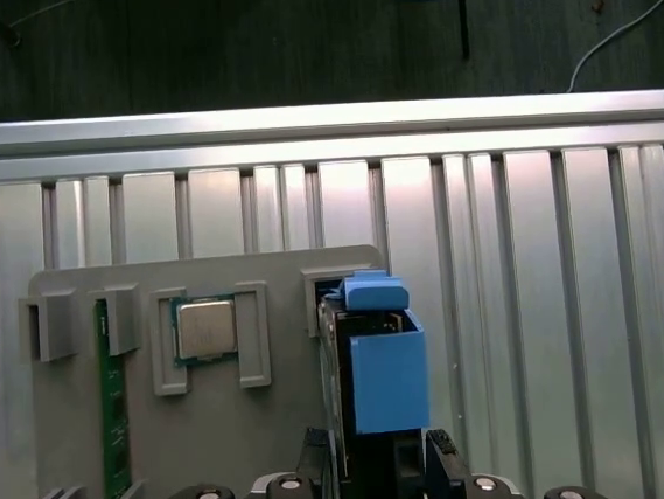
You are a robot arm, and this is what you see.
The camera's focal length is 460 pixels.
Measured point to point, the tray at (x=207, y=430) and the point at (x=97, y=309) are 92 millimetres apart.
By my estimate, the tray at (x=207, y=430) is 267 millimetres from the camera.
The camera is separated from the point at (x=525, y=12) by 1170 millimetres.
Between the point at (x=82, y=150) and the point at (x=139, y=47), the more distant from the lens is the point at (x=139, y=47).
The range from the camera to the point at (x=149, y=464) is 265 millimetres.
